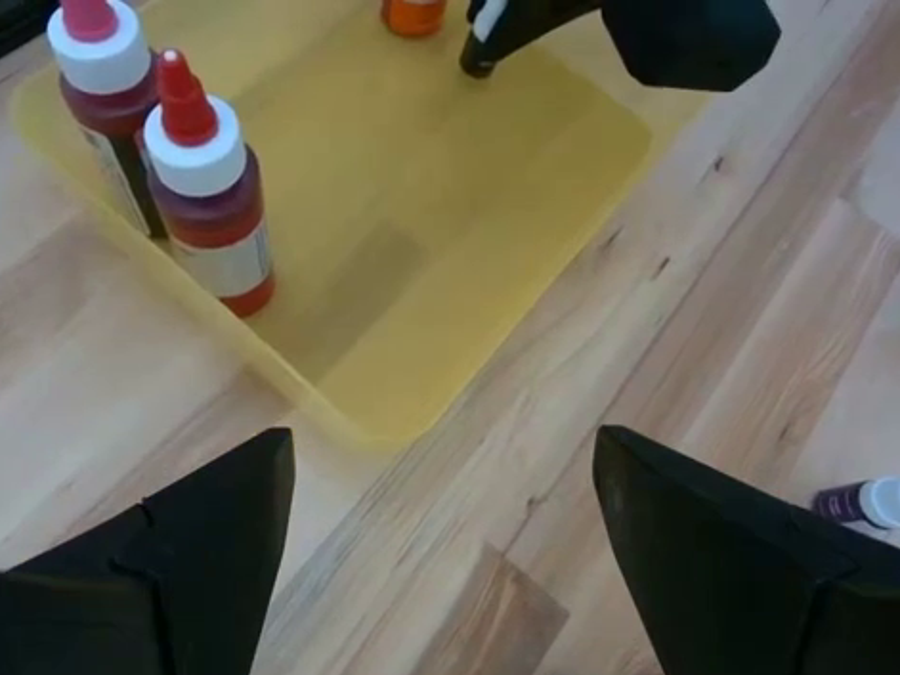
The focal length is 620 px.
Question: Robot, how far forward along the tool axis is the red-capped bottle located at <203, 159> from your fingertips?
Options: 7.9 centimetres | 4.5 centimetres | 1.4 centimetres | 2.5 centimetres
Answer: 7.9 centimetres

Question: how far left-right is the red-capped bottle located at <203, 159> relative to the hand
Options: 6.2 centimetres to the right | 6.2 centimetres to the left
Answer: 6.2 centimetres to the left

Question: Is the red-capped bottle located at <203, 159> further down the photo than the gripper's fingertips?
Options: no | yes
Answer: no

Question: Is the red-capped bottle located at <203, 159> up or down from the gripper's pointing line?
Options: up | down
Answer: up

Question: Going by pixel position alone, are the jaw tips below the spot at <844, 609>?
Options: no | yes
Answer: no

